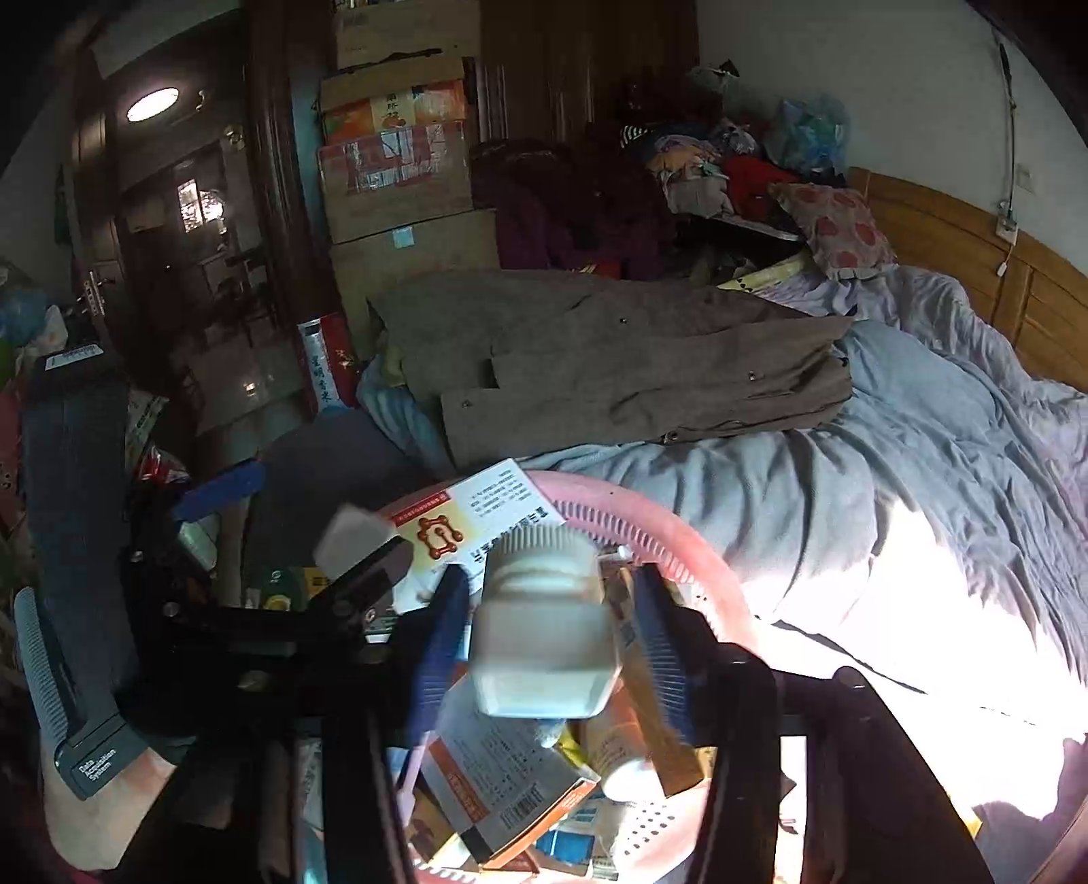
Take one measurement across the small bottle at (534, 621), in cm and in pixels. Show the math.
Actual size ~ 3.2 cm
Endpoints: (473, 621), (613, 621)
Size in pixels = 613 - 473 = 140 px
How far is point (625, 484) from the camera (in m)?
0.42
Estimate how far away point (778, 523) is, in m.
0.37
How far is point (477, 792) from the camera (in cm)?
19.2
